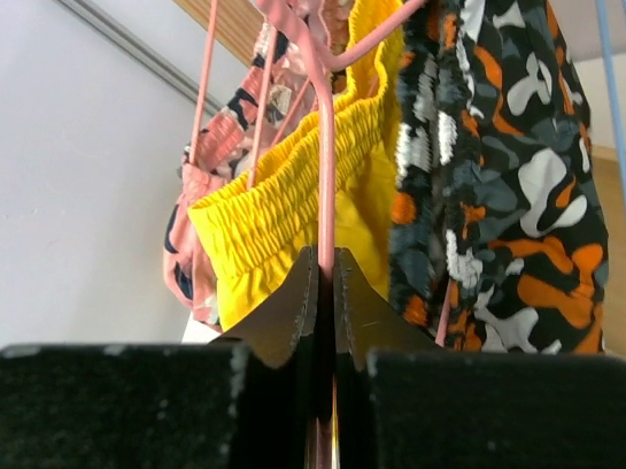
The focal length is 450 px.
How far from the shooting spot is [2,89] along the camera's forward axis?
0.73m

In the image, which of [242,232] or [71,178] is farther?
[71,178]

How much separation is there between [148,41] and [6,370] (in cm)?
88.2

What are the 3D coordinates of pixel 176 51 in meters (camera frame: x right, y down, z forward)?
(-0.241, -0.322, 0.799)

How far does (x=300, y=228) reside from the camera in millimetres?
256

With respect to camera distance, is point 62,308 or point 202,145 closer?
point 202,145

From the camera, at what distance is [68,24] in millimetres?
804

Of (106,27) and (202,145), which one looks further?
(106,27)

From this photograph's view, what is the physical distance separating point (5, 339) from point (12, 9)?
0.53 metres

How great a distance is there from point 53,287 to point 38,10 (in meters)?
0.47

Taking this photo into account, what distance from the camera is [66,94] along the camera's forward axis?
80.6cm

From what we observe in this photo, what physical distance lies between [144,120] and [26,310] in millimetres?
417

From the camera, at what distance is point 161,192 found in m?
0.95

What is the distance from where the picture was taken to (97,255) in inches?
33.12

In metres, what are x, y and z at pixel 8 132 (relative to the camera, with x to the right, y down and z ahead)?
(-0.494, -0.165, 0.737)

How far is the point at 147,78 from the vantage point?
36.35 inches

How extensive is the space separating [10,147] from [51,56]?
0.18 metres

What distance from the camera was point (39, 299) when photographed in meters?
0.76

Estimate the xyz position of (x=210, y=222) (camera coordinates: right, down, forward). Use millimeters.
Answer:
(-52, -6, 231)

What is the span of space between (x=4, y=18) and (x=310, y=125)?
2.383 feet

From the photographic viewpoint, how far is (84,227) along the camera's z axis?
0.83 m
